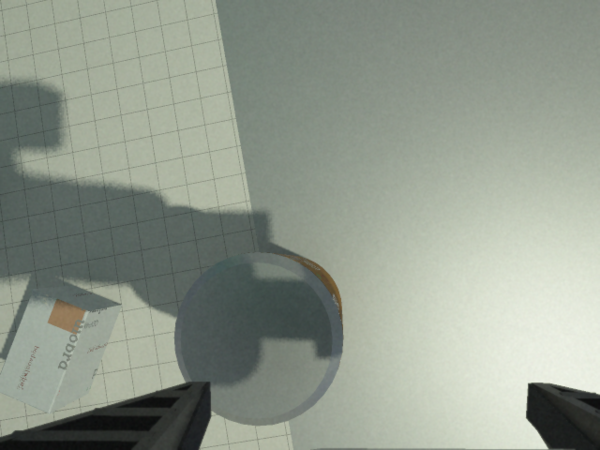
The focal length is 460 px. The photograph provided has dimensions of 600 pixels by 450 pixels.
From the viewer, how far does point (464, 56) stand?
29.9 cm

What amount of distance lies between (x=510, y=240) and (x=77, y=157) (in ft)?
0.950

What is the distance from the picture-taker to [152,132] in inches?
12.32

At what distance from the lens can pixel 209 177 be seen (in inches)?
12.08

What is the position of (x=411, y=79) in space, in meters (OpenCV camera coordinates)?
(0.072, -0.095, 0.301)

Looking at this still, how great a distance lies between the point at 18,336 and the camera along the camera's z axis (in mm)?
266

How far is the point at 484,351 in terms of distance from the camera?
0.931ft

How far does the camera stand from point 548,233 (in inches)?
11.25

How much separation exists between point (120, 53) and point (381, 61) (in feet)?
0.584

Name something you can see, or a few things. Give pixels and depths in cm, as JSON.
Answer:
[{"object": "box", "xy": [58, 347], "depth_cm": 26.3}, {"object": "can", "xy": [262, 336], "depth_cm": 17.4}]

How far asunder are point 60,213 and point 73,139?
2.03 inches

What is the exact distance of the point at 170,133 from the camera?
0.312 meters

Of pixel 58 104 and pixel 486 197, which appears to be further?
pixel 58 104

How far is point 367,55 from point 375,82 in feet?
0.061

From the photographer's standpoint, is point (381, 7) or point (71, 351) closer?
point (71, 351)

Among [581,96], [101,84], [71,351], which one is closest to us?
[71,351]

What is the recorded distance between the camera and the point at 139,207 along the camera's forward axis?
31.0 cm

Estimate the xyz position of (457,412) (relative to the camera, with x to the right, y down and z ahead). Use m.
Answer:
(0.096, 0.114, 0.282)
